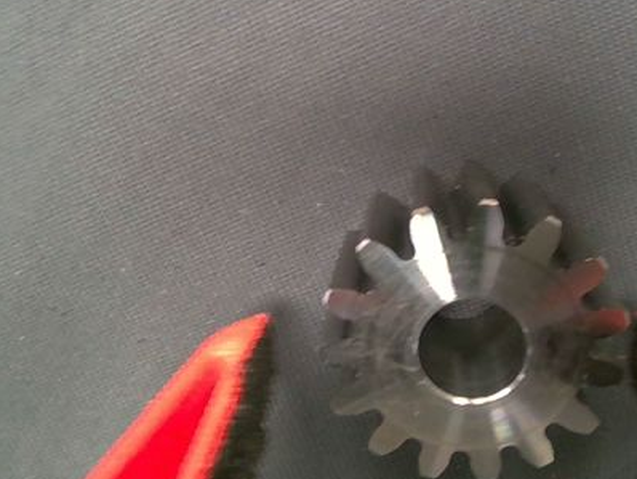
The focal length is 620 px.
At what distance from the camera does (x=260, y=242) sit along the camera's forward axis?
106mm

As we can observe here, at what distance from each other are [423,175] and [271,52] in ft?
0.100

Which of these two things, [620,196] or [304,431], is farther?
[304,431]

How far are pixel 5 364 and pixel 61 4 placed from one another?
6.5 centimetres

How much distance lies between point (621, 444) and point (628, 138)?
5.6 cm

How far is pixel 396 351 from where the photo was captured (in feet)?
0.271

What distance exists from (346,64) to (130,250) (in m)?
0.048

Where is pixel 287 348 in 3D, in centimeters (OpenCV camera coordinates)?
(-0.5, 1.9, 11.1)

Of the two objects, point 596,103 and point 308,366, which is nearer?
point 596,103

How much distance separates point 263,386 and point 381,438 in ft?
0.068

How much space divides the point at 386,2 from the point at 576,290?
5.1 cm

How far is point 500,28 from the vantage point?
9.0 cm

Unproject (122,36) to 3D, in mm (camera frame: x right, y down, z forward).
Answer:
(-30, -32, 99)

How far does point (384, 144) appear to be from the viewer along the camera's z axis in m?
0.098

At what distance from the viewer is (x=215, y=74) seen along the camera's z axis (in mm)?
99

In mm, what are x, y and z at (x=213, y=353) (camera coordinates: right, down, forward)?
(-15, 16, 91)

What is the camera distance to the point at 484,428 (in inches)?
3.30

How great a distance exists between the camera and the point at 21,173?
0.354 feet

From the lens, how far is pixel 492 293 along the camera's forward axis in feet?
0.257

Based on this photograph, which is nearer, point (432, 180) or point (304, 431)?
point (432, 180)

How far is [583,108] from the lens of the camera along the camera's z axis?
92 millimetres
